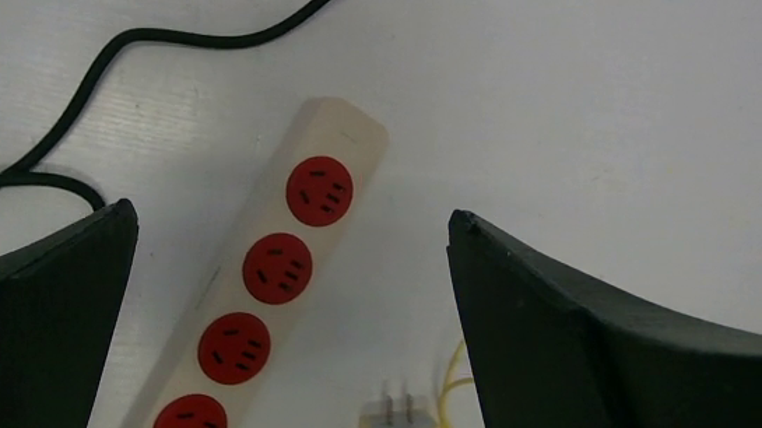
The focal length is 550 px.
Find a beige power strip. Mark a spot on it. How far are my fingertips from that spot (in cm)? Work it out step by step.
Where the fingertips would meet: pixel (290, 219), depth ≈ 14.9 cm
Beige power strip: pixel (195, 399), depth ≈ 26.7 cm
Ahead = object depth - fingertip depth = 26.7 - 14.9 = 11.8 cm
Right of the fingertips ≈ -5.2 cm
Down from the fingertips ≈ 10.2 cm
Total distance = √(ahead² + right² + down²) = √(11.8² + (-5.2)² + 10.2²) = 16.4 cm
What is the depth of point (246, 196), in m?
0.307
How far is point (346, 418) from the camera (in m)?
0.321
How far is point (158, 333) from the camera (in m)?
0.295
